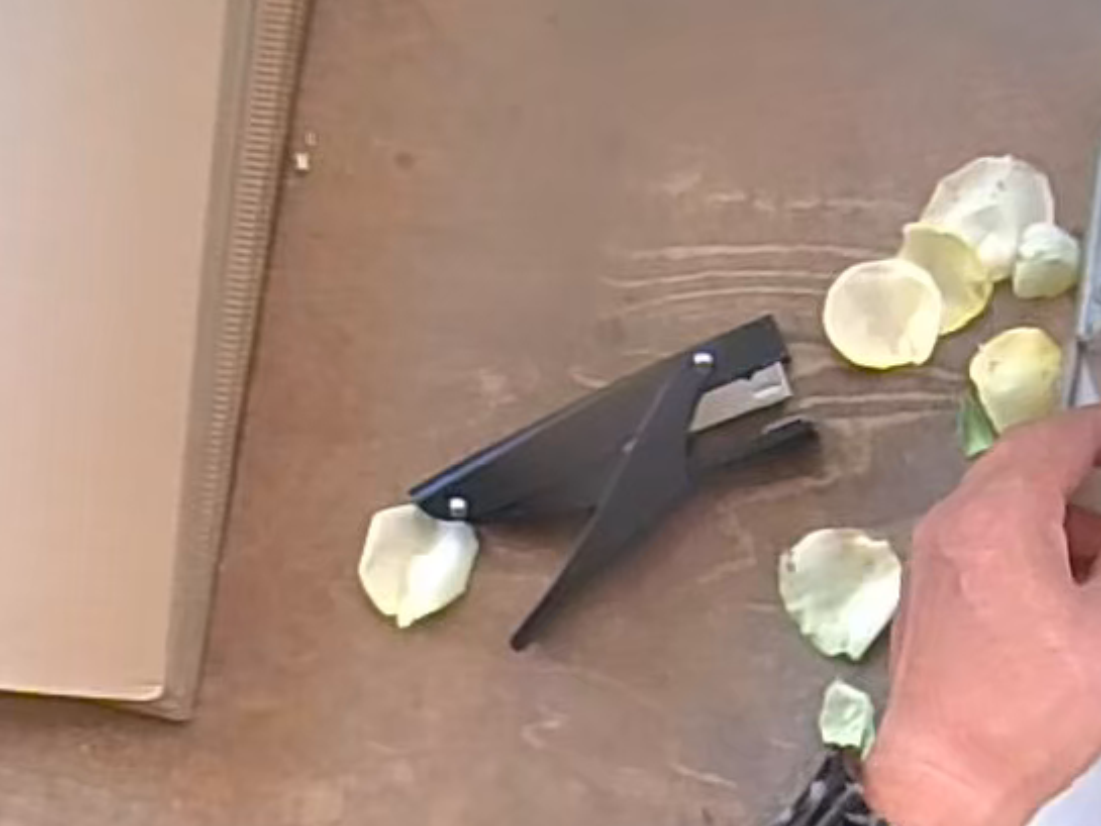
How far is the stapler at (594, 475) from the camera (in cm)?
51.3
